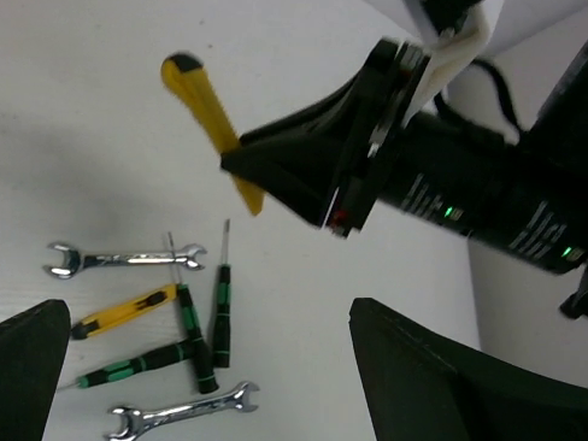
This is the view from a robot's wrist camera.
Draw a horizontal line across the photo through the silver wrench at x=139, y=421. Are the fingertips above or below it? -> above
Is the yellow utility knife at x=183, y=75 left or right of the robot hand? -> left
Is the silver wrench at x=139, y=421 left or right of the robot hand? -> left
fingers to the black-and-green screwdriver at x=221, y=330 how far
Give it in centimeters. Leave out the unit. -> 29.2
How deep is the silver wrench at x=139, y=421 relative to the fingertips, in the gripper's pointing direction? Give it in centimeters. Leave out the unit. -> 5.5
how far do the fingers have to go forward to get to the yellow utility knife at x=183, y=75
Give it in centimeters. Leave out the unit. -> 17.5
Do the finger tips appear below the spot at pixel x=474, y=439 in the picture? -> no
